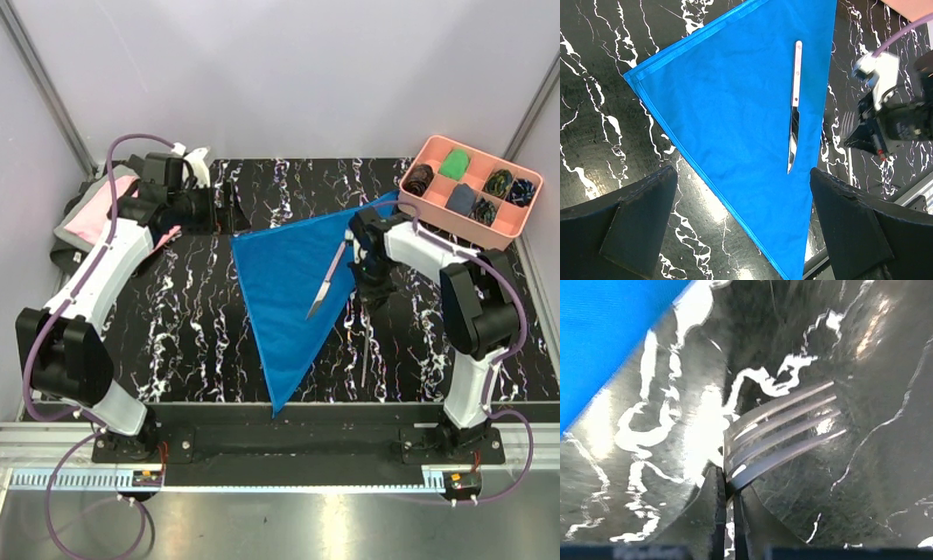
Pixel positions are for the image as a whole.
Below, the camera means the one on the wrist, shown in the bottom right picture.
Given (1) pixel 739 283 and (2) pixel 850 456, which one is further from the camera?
(2) pixel 850 456

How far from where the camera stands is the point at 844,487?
7.24 inches

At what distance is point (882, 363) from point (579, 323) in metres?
0.10

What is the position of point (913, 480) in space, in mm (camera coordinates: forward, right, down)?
(177, 78, 28)

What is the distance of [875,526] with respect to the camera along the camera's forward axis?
209 mm

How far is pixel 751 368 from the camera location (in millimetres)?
135

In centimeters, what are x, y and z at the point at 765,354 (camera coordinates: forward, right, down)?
(13.0, 0.7, -2.3)

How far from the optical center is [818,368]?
0.13 meters

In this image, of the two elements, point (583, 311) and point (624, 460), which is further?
point (624, 460)

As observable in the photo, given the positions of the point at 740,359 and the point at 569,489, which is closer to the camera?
the point at 740,359

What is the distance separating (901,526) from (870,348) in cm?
12.4

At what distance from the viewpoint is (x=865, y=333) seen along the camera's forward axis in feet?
0.40

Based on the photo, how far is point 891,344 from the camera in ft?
0.41

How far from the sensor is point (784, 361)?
13.2 cm

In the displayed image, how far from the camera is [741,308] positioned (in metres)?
0.12

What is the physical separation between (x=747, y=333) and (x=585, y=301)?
5.2cm

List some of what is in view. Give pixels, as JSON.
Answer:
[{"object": "fork", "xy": [783, 431]}]

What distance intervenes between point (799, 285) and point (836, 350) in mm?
27
